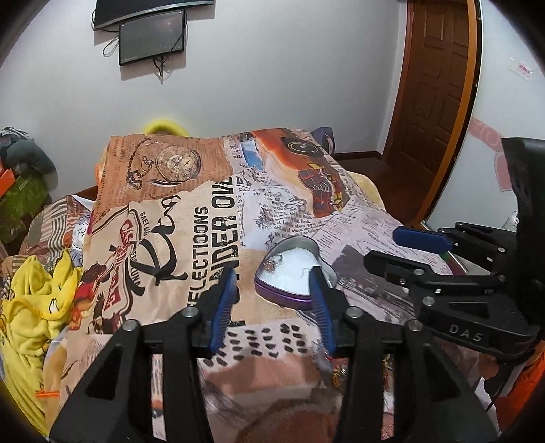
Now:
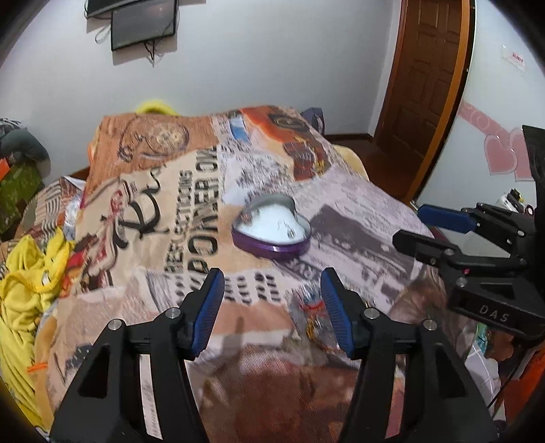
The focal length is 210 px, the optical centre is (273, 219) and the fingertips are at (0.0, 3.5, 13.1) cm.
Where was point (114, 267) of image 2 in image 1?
[130, 312]
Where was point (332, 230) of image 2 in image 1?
[355, 274]
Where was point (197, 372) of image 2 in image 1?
[227, 426]
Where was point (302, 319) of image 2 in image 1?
[328, 369]
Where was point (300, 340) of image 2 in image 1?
[327, 390]
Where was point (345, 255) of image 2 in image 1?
[369, 300]
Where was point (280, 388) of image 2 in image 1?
[309, 436]
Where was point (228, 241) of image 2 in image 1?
[250, 289]
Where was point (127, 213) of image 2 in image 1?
[139, 254]
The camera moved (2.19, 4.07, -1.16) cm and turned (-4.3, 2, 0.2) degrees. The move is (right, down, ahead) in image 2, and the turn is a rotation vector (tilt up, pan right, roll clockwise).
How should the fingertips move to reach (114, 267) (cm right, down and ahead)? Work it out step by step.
In image 1: (130, 312)
Lens distortion: too large to triangulate
Estimated depth ≈ 21.0 cm
Right of the camera ≈ -20.6 cm
Down from the camera ≈ 6.2 cm
Offset = (right, down, depth) - fingertips = (-20.6, 6.2, 21.0) - (0.0, 3.5, 13.1) = (-20.6, 2.7, 7.9) cm
Between the fingers? no
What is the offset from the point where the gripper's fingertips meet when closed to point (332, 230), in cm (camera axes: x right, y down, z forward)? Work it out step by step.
In image 1: (355, 274)
Lens distortion: too large to triangulate
Estimated depth ≈ 29.7 cm
Right of the camera ≈ 8.6 cm
Down from the camera ≈ 1.6 cm
Offset = (right, down, depth) - fingertips = (8.6, 1.6, 29.7) - (0.0, 3.5, 13.1) = (8.6, -1.9, 16.6) cm
Between the fingers? no
